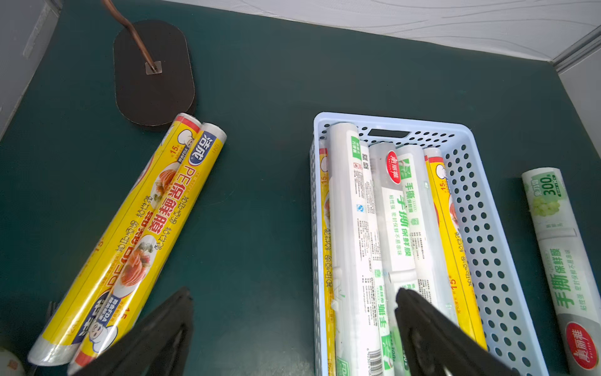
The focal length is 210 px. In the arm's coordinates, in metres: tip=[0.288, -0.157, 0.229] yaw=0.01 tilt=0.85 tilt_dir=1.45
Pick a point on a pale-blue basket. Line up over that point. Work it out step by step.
Pale-blue basket: at (390, 122)
Where the gripper would land: (275, 279)
Error right in the image ≈ 0.162 m
Error up in the image ≈ 0.205 m
Image right, in the arm's axes = (cos(yaw), sin(yaw)) = (cos(0.01), sin(0.01)) = (1.000, 0.010)
Image up, in the arm's axes = (-sin(yaw), cos(yaw)) = (-0.010, 1.000)
Move = error right × image right + error up × image up = 0.162 × (1.000, 0.010) + 0.205 × (-0.010, 1.000) = (0.160, 0.207) m
New position = tip + move = (0.288, -0.157) + (0.160, 0.207) = (0.448, 0.050) m
Distance to move = √(0.160² + 0.207²) = 0.262 m
Lined up already (within 0.02 m)? 0.262 ≥ 0.02, so no
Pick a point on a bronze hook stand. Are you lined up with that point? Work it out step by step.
Bronze hook stand: at (154, 70)
Where the gripper would land: (275, 279)
Error right in the image ≈ -0.216 m
Error up in the image ≈ 0.311 m
Image right, in the arm's axes = (cos(yaw), sin(yaw)) = (cos(0.01), sin(0.01)) = (1.000, 0.010)
Image up, in the arm's axes = (-sin(yaw), cos(yaw)) = (-0.010, 1.000)
Move = error right × image right + error up × image up = -0.216 × (1.000, 0.010) + 0.311 × (-0.010, 1.000) = (-0.219, 0.309) m
New position = tip + move = (0.288, -0.157) + (-0.219, 0.309) = (0.069, 0.152) m
Distance to move = √((-0.219)² + 0.309²) = 0.379 m
Lined up (within 0.02 m)? 0.379 ≥ 0.02, so no
